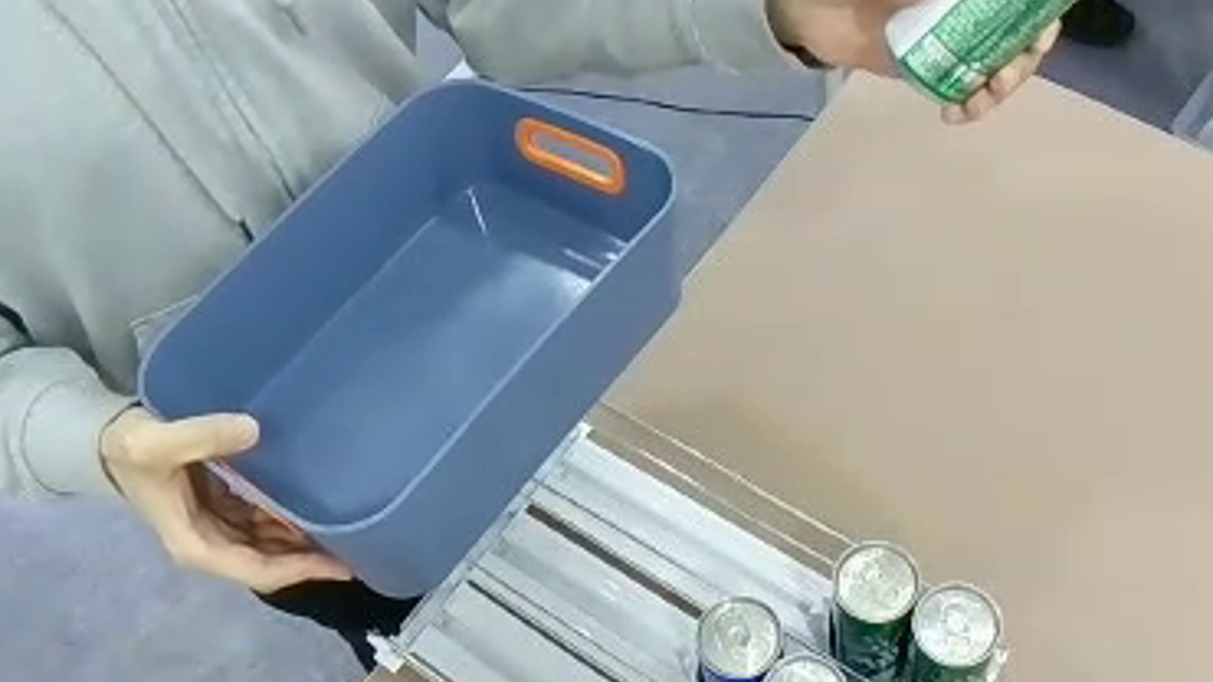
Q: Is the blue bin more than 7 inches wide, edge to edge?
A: yes
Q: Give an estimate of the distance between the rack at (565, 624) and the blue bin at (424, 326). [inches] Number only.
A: 9.8
